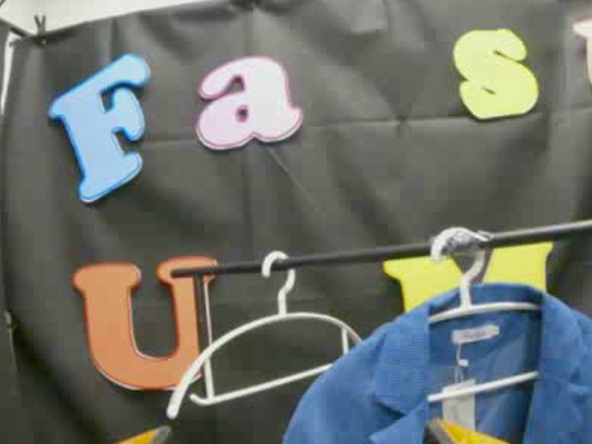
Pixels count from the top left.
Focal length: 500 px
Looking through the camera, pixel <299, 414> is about 0.429 m away.
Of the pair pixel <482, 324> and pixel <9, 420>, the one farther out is pixel <9, 420>.
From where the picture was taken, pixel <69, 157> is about 0.976 m away.
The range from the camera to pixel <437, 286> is 0.834 m.
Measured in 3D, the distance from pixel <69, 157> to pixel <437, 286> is 0.809 m.
